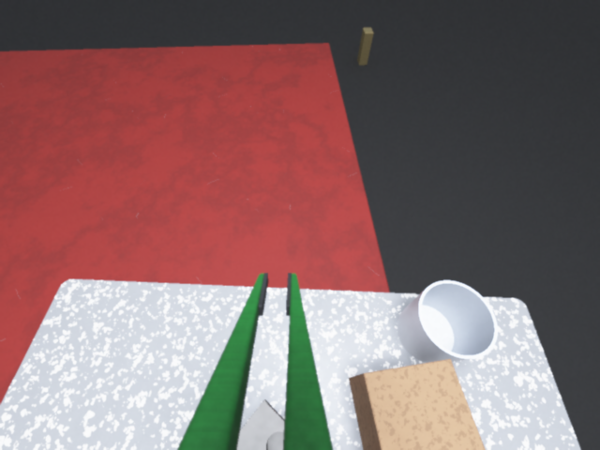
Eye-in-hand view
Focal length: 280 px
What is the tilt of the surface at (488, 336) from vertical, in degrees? 1 degree
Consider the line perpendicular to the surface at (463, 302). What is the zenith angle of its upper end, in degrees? 89 degrees
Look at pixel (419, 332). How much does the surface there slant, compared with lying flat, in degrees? 90 degrees
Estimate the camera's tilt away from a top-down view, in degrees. 31 degrees
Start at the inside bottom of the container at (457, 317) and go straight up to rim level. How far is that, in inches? 3.1 inches
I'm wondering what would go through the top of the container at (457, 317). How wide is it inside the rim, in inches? 2.8 inches
